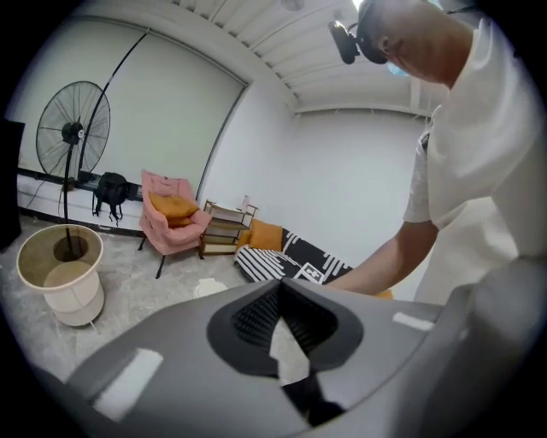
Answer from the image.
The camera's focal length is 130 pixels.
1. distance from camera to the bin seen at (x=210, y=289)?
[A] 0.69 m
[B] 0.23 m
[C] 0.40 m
[A]
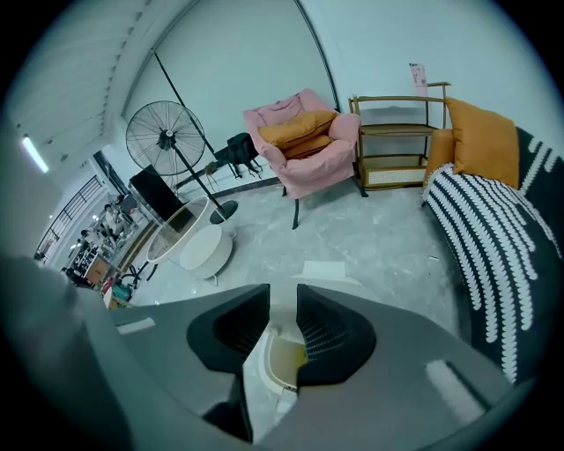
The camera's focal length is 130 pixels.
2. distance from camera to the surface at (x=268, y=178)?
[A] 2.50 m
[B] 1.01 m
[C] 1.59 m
[C]
